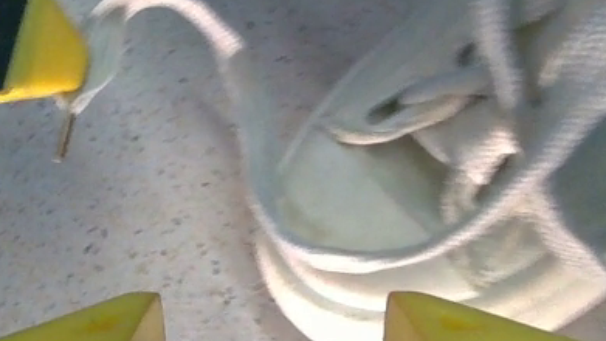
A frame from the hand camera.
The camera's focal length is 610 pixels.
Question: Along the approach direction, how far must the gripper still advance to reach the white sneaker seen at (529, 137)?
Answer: 5.6 centimeters.

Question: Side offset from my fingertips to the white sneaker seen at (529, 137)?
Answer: Right: 6.1 centimeters.

